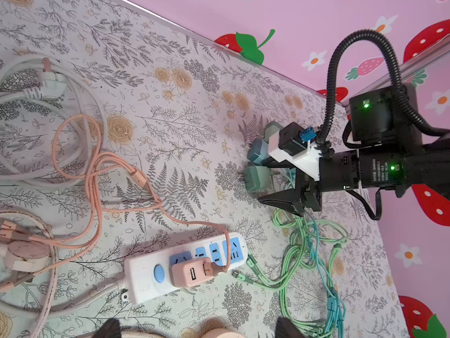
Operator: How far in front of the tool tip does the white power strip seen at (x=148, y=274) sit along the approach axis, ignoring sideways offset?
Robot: 157 millimeters.
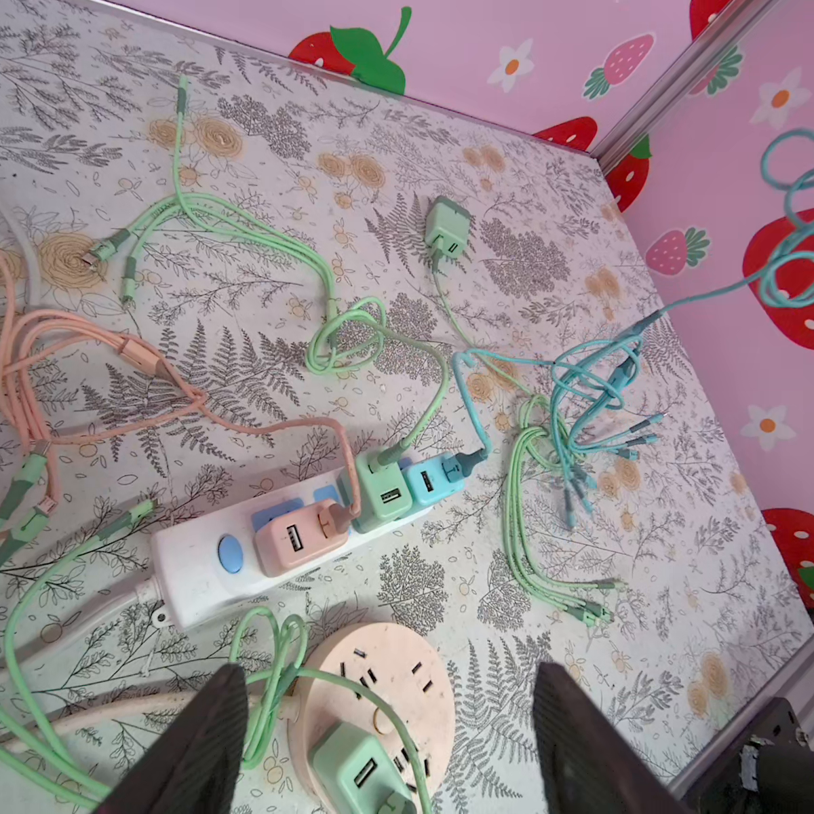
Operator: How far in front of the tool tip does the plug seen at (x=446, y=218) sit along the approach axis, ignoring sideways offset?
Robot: 442 millimeters.
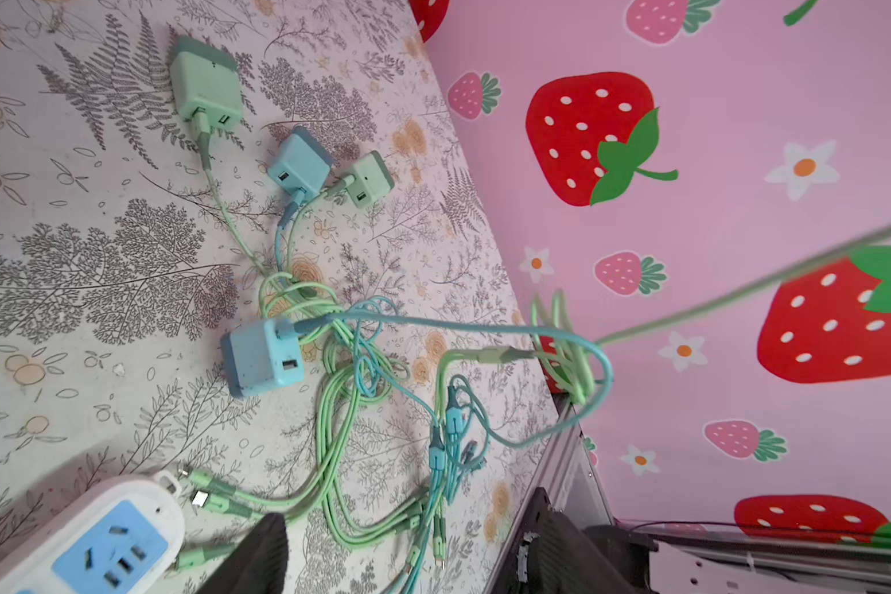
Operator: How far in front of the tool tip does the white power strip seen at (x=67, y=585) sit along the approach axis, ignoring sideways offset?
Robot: 43 millimeters.
